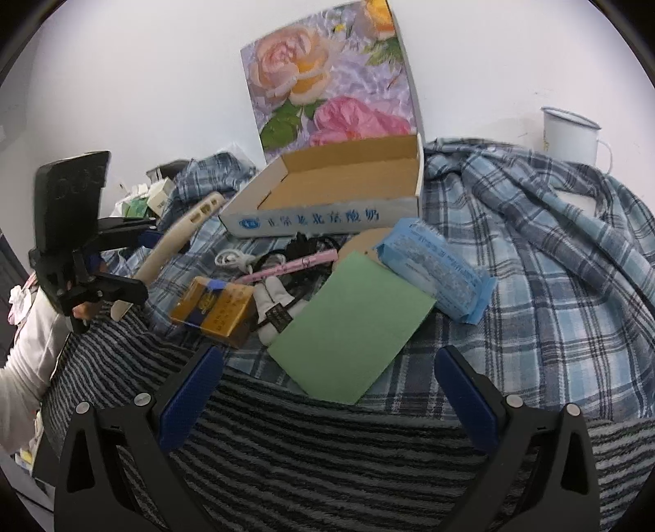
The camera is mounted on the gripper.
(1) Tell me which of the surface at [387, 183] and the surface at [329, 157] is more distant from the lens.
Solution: surface at [329, 157]
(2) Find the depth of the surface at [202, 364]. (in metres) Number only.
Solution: 0.087
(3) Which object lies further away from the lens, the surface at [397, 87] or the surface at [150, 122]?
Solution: surface at [150, 122]
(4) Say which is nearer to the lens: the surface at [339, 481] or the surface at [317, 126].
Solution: surface at [339, 481]
